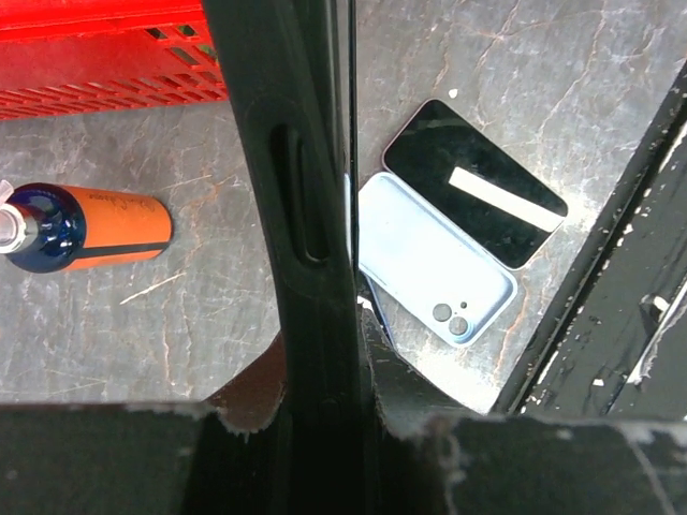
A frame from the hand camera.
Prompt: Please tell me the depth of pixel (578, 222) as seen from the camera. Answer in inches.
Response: 14.9 in.

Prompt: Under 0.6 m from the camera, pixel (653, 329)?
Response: Yes.

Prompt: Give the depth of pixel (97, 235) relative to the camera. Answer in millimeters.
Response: 295 mm.

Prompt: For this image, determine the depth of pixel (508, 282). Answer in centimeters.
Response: 38.5 cm.

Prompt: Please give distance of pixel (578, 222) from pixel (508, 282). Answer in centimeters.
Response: 7.4 cm.

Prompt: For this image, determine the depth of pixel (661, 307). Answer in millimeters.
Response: 375 mm.

